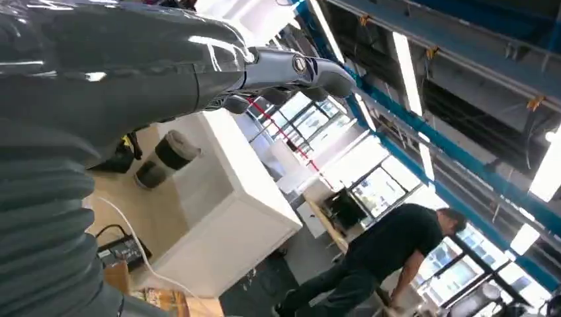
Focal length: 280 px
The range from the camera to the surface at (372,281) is 188.4 centimeters.
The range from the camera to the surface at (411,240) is 185.3 centimeters.
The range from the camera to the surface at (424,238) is 182.2 centimeters.
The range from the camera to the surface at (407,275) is 186.1 centimeters.
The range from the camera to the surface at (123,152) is 64.5 centimeters.
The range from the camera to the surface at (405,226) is 188.1 centimeters.
